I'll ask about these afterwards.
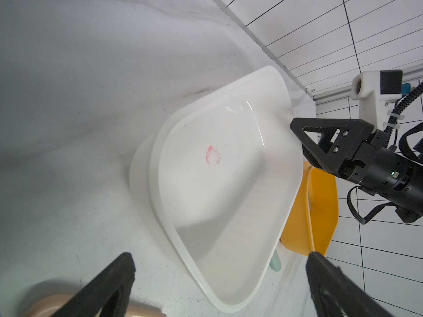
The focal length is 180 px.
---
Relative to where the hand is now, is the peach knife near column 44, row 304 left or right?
left
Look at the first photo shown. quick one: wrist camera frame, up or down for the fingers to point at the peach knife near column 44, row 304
down
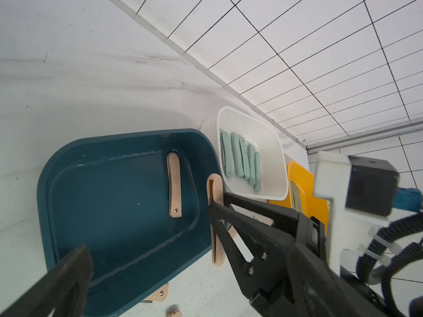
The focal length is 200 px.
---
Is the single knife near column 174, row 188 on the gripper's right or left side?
left
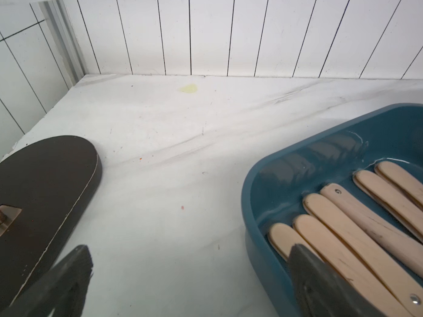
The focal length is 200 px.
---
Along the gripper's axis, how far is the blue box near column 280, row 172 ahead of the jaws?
7.2 centimeters
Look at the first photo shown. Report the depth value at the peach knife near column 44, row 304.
10.4 centimeters
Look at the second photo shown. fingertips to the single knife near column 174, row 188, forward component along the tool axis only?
19.6 centimeters
